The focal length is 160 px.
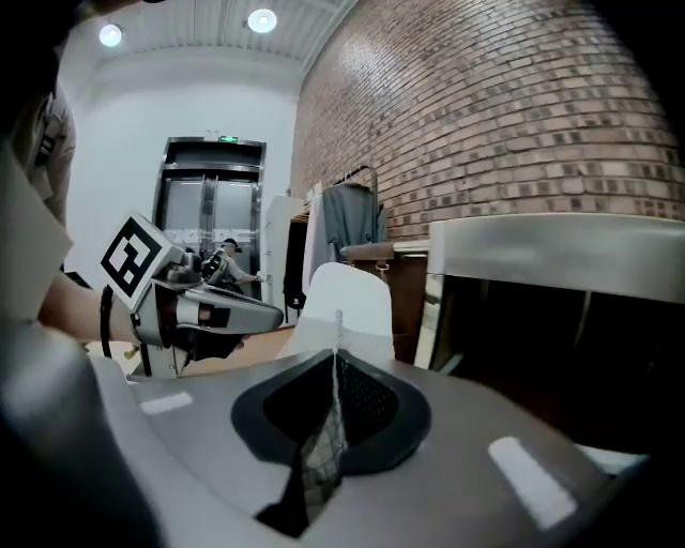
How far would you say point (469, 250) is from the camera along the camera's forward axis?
17.9 centimetres

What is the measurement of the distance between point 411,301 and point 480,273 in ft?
0.457

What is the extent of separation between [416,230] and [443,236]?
25.25 inches

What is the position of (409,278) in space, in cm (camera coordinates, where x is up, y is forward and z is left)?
(-1.5, 29.3, -13.4)

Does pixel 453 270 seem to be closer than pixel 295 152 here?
Yes

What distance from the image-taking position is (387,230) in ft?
3.100

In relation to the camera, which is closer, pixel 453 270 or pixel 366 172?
pixel 453 270

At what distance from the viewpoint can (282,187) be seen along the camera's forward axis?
284.3 centimetres

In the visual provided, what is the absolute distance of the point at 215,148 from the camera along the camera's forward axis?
2.124 metres

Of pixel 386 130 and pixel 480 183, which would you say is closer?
pixel 480 183

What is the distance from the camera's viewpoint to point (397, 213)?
34.38 inches

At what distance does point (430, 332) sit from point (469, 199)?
64.5 cm

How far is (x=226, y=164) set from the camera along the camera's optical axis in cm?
229.9

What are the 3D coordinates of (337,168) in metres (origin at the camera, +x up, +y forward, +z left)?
(0.974, 1.389, 0.010)

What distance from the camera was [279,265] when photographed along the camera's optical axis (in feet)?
6.731

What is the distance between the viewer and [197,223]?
7.397ft

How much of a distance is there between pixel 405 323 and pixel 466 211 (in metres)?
0.598

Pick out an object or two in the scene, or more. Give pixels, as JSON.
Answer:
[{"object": "slipper", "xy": [371, 419]}]
